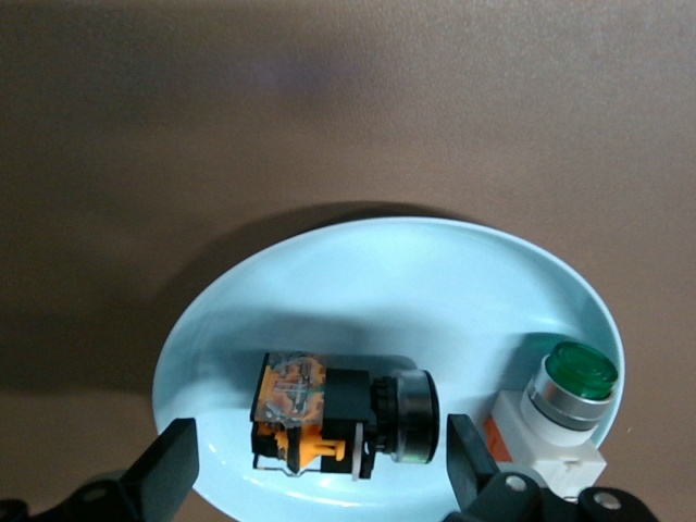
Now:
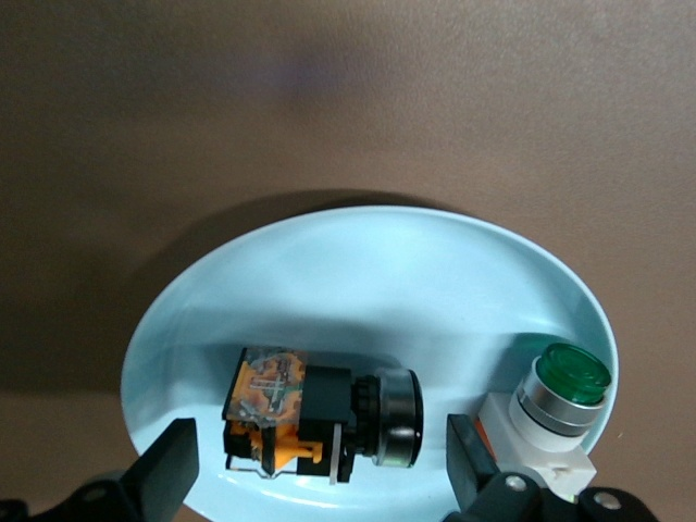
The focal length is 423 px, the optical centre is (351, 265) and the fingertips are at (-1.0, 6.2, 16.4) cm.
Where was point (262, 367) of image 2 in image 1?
[284, 370]
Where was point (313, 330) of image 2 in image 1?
[331, 333]
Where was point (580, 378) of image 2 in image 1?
[588, 375]
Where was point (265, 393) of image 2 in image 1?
[289, 395]
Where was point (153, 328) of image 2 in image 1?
[182, 337]
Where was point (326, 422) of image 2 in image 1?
[348, 421]
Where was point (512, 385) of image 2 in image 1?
[523, 383]
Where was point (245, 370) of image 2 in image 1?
[269, 374]
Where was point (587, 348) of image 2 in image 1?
[594, 346]
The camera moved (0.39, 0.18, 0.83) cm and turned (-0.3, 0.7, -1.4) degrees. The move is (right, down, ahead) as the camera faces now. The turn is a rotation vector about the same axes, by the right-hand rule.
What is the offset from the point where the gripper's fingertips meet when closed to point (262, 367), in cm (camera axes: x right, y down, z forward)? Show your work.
Match in image 1: (284, 370)
Lens distortion: small
Corrected for the turn = (284, 370) rotated by (0.3, -0.7, 1.4) degrees = (276, 366)
Parallax in x = 276 − 262 = 14 px
Pixels from centre = 276 − 351 = -75 px
Depth = (focal length × move right − pixels from centre × move ahead) / parallax = (423 × 0.39 − (-75) × 0.83) / 14 = (164.97 − (-62.25)) / 14 = 227.22 / 14 = 16.2 cm
Right of the camera = (x − centre x) × depth / focal length = (262 − 351) × 16.2 / 423 = -3.4 cm
Down from the camera = (y − centre y) × depth / focal length = (367 − 265) × 16.2 / 423 = 3.9 cm
Offset = (right, down, depth) − fingertips = (-3.4, 3.9, 16.2) − (-1.0, 6.2, 16.4) = (-2.4, -2.3, -0.2) cm
Would closing now pinch that exact spot? no
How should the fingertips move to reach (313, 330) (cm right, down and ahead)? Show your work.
Match in image 1: (331, 333)
Lens distortion: small
Corrected for the turn = (331, 333) rotated by (0.3, -0.7, 1.4) degrees = (324, 330)
Parallax in x = 324 − 313 = 11 px
Pixels from centre = 324 − 351 = -27 px
Depth = (focal length × move right − pixels from centre × move ahead) / parallax = (423 × 0.39 − (-27) × 0.83) / 11 = (164.97 − (-22.41)) / 11 = 187.38 / 11 = 17.0 cm
Right of the camera = (x − centre x) × depth / focal length = (313 − 351) × 17.0 / 423 = -1.5 cm
Down from the camera = (y − centre y) × depth / focal length = (330 − 265) × 17.0 / 423 = 2.6 cm
Offset = (right, down, depth) − fingertips = (-1.5, 2.6, 17.0) − (-1.0, 6.2, 16.4) = (-0.5, -3.6, 0.6) cm
Would closing now pinch that exact spot? no
